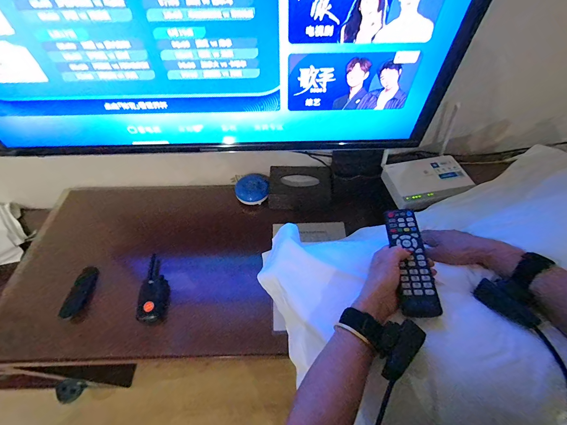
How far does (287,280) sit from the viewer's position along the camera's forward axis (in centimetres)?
46.9

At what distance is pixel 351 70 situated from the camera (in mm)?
489

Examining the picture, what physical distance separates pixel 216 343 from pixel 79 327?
0.38 meters

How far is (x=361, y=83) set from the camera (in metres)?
0.50

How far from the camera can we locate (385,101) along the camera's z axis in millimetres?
535

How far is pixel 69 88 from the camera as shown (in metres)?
0.50

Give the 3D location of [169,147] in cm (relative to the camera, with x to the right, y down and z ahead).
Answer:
(-26.1, -14.8, 62.0)

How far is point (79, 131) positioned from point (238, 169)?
403 millimetres

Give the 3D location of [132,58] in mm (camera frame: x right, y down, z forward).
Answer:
(-258, -263, 465)

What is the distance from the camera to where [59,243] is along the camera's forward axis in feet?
2.61

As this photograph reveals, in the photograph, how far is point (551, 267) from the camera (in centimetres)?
35.1

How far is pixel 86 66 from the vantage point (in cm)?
47.1

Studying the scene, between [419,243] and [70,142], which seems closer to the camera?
[419,243]

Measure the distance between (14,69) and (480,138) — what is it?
3.797 ft

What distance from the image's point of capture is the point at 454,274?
16.33 inches

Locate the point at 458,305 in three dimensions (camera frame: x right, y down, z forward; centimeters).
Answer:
(24.0, 12.8, 37.3)

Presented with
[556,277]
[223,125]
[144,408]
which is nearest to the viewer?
[556,277]

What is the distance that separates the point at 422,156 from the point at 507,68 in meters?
0.27

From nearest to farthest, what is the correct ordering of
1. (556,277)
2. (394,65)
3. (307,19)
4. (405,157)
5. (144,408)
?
(556,277)
(307,19)
(394,65)
(405,157)
(144,408)

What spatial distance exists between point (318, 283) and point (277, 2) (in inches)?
17.13

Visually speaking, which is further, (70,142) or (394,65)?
(70,142)

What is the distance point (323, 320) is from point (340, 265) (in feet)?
0.30

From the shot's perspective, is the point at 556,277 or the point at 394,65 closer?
the point at 556,277
